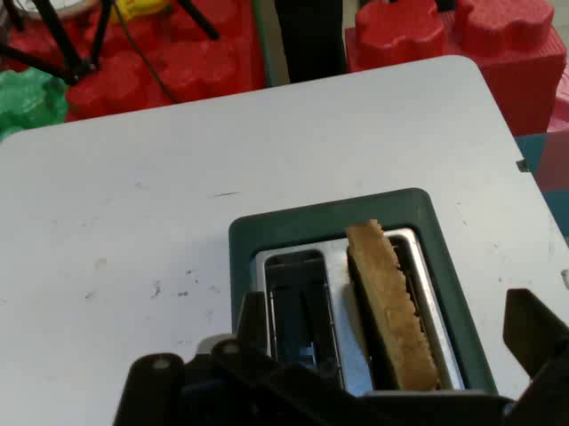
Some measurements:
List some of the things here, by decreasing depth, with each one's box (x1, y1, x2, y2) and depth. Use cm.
- red foam block: [7, 20, 63, 71], 92.3 cm
- red foam block: [68, 0, 265, 121], 85.5 cm
- black tripod: [0, 0, 219, 85], 84.9 cm
- red foam block: [346, 0, 566, 136], 79.2 cm
- bread slice: [346, 219, 439, 390], 21.9 cm

